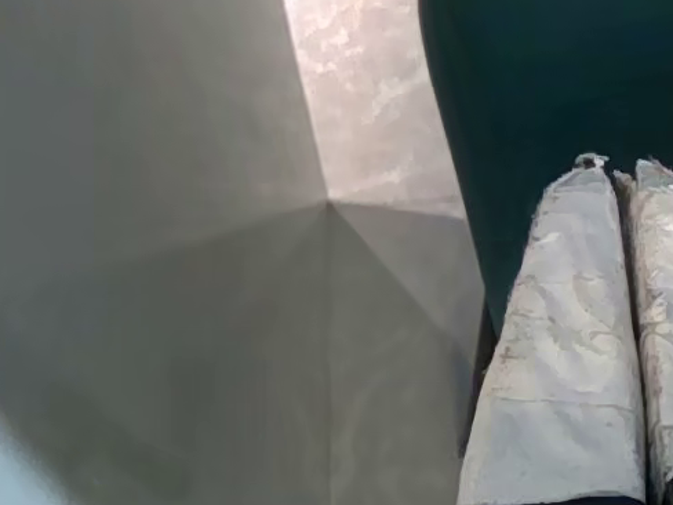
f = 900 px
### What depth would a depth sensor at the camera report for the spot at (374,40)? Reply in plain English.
The spot at (374,40) sits about 130.3 centimetres away.

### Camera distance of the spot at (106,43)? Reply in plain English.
Around 37.7 centimetres.

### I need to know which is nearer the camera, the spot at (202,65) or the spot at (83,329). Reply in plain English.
the spot at (83,329)

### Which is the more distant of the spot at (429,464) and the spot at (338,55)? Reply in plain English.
That's the spot at (338,55).

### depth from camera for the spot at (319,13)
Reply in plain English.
It's roughly 135.6 centimetres from the lens.

